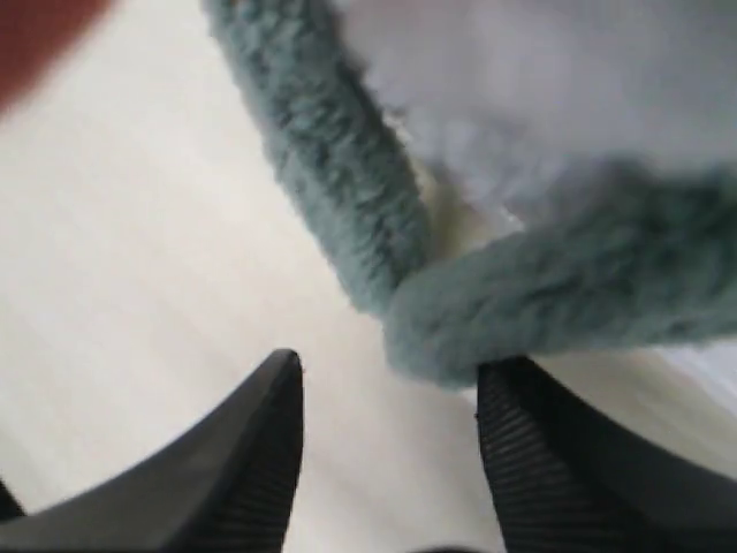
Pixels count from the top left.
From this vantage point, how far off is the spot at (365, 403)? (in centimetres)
18.3 centimetres
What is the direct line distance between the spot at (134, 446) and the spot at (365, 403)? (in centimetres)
10.7 centimetres
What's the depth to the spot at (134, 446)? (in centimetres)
22.9 centimetres
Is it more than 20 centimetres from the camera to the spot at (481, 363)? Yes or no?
no
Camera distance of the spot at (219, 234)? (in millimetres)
210 millimetres
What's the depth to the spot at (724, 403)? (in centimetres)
14.2 centimetres
